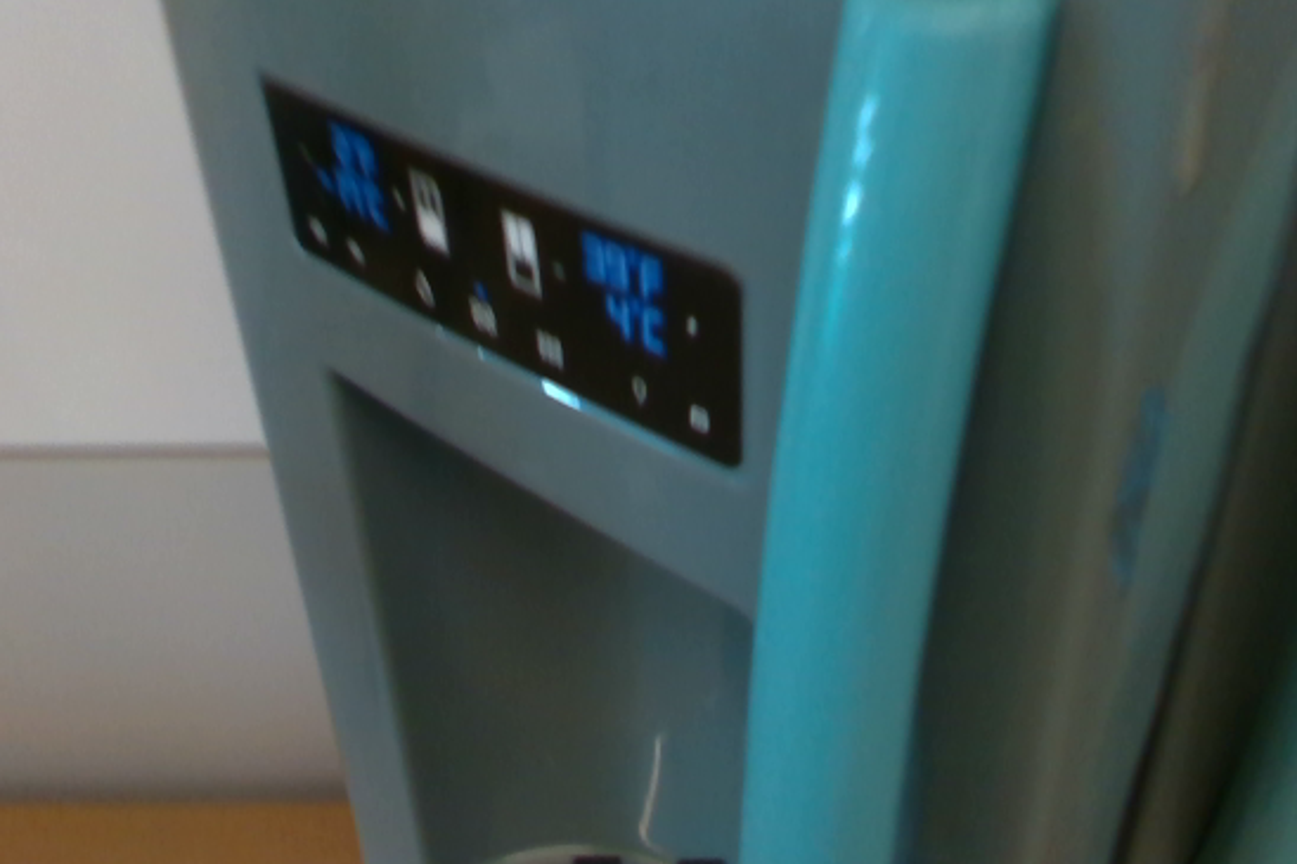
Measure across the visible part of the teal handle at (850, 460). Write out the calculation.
Physical span ≈ 1.9 cm
Opposite edges: (776, 447), (953, 478)
Span in pixels = √((953 - 776)² + (478 - 447)²) = 180 px
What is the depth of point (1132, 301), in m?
0.146
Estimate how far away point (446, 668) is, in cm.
30.7
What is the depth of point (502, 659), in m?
0.308
